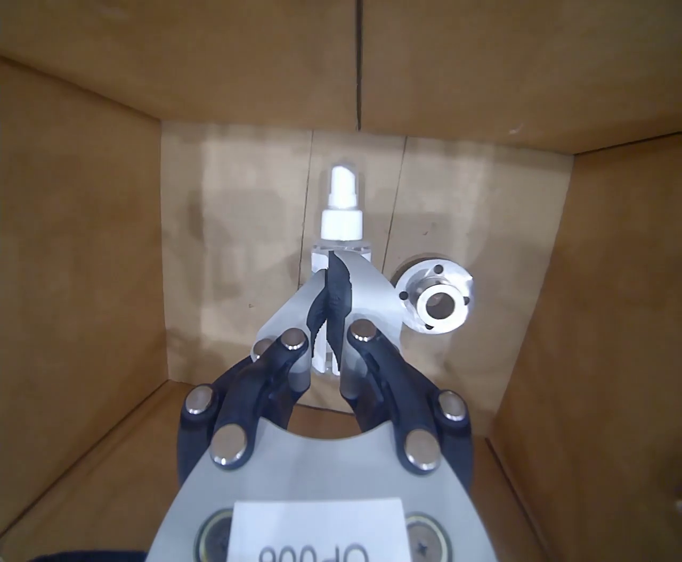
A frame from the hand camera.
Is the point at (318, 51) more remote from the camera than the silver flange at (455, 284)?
No.
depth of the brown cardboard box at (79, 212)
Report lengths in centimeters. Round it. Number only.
13
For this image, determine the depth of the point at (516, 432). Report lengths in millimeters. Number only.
177
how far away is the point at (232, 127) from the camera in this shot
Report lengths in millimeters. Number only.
174
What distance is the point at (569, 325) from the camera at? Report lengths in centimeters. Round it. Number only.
15
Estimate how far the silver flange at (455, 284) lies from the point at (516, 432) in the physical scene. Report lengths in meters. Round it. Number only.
0.12
